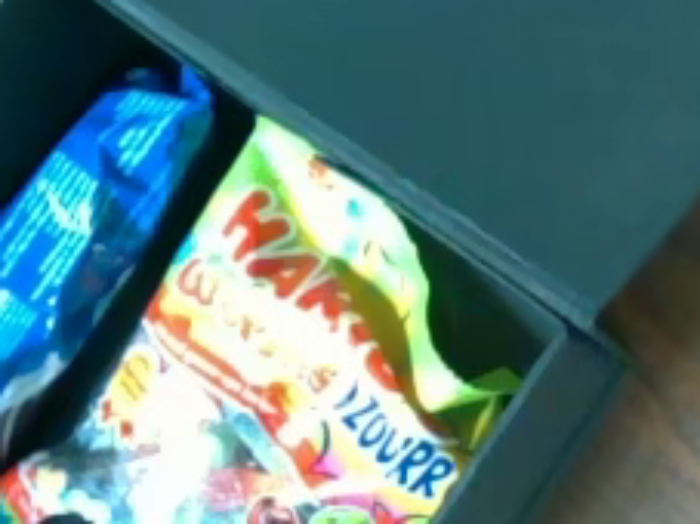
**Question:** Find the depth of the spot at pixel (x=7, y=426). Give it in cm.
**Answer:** Close to 33.2 centimetres.

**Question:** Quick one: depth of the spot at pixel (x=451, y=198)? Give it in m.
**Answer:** The depth is 0.233 metres.

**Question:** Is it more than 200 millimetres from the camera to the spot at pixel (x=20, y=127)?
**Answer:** Yes.

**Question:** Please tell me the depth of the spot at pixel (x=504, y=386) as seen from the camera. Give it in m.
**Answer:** I'd say 0.278 metres.

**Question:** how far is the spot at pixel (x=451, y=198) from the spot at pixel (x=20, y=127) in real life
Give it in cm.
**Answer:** ~16.3 centimetres

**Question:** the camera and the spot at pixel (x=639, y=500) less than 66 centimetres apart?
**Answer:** Yes.

